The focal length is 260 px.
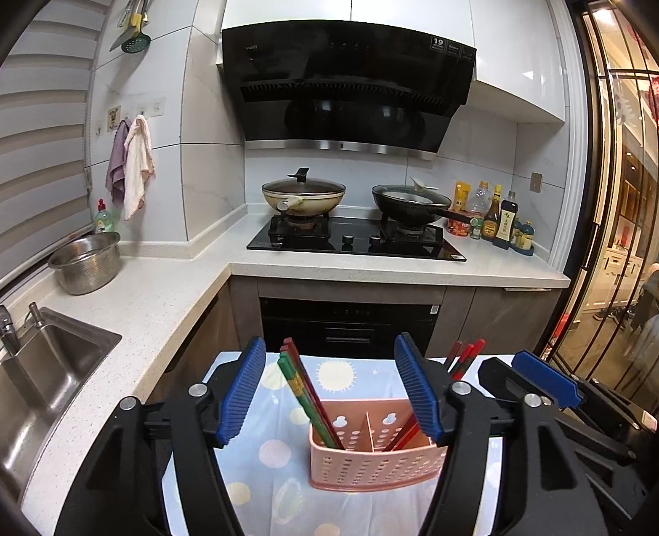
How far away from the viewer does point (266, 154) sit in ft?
3.71

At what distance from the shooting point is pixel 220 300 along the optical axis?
0.69 m

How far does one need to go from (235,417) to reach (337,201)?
903 mm

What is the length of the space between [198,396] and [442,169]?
1341mm

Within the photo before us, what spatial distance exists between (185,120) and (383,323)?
0.88 m

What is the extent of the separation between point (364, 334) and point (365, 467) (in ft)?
2.12

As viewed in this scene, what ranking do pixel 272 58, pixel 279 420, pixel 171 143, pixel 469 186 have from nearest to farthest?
pixel 279 420 < pixel 171 143 < pixel 272 58 < pixel 469 186

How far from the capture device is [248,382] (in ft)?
0.33

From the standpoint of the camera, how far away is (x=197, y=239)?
752 mm

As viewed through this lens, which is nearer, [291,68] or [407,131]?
[291,68]

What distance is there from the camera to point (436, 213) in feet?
2.72

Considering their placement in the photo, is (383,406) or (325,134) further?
(325,134)

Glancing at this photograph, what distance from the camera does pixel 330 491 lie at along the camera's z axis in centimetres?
24.5

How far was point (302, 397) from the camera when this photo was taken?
202 millimetres

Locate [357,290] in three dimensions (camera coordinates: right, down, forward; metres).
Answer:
(0.082, 0.066, 0.766)

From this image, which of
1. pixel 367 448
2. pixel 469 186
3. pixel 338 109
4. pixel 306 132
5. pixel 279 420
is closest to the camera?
pixel 367 448

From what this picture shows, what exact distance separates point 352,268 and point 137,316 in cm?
57.2

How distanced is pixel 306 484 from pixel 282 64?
1.07 m

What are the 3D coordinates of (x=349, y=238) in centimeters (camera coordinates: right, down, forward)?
(6.5, -9.7, 86.0)

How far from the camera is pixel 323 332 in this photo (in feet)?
2.77

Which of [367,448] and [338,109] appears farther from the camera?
[338,109]

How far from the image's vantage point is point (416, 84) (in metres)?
0.70

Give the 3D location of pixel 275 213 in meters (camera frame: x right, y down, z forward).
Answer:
(-0.268, -0.270, 1.241)
